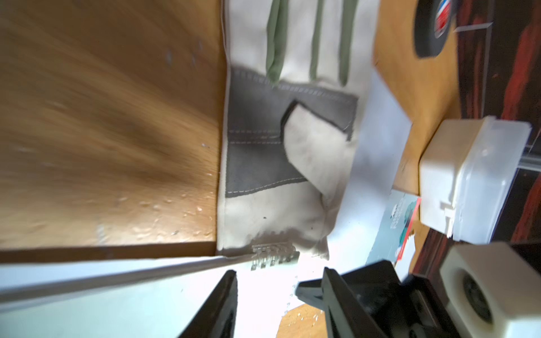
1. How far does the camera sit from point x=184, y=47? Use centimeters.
9.7
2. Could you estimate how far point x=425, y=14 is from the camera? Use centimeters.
23.5
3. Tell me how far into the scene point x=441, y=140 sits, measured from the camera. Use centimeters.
40.0
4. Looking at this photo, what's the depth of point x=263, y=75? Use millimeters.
125
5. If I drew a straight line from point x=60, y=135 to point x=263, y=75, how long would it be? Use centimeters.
10.4
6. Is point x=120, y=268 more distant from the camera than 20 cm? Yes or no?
No.
